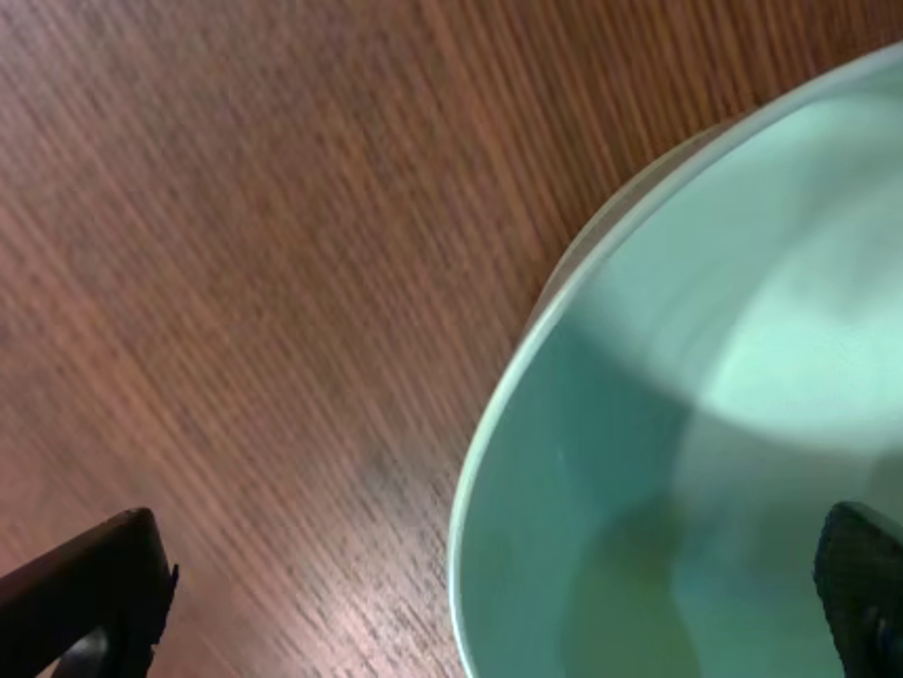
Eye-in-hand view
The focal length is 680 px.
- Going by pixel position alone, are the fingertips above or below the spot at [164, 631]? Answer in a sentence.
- In the shot, the fingertips are above the spot at [164, 631].
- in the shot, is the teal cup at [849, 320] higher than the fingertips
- Yes.
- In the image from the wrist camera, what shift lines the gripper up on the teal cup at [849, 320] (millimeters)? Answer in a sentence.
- Move 62 mm right and 17 mm up to align with the teal cup at [849, 320].
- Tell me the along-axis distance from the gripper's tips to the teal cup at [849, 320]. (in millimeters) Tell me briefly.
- 35 mm more.
